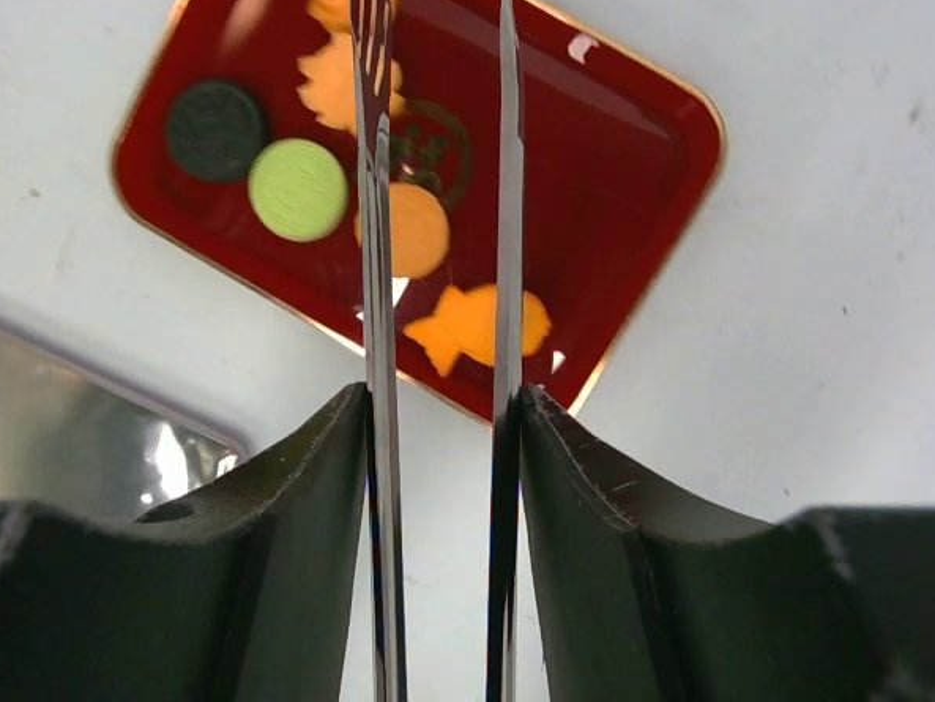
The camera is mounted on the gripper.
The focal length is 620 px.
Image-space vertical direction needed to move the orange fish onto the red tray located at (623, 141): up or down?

up

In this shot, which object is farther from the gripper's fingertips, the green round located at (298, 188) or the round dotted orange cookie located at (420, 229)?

green round

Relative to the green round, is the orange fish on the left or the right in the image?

right

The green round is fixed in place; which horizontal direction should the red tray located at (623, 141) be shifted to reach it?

left

